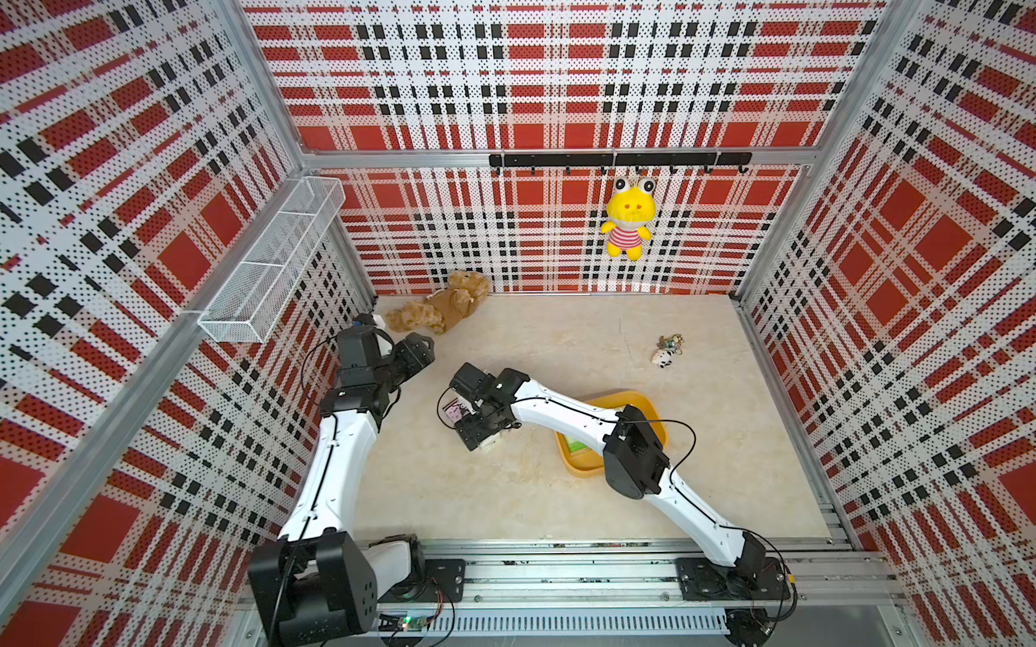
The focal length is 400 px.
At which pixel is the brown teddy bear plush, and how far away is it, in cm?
(438, 311), 107.4 cm
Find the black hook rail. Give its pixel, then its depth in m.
(531, 160), 0.896 m
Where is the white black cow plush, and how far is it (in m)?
(663, 358), 1.063 m
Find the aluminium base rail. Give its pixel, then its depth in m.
(621, 589), 0.745 m
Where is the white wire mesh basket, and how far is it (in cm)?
(243, 310), 69.3 cm
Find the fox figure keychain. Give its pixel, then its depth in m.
(676, 342), 1.102 m
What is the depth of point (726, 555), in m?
0.637
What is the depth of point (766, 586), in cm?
74.0
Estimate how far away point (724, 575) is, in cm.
66.6
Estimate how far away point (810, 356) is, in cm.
98.4
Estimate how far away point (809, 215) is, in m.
0.985
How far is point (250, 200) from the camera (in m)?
0.775
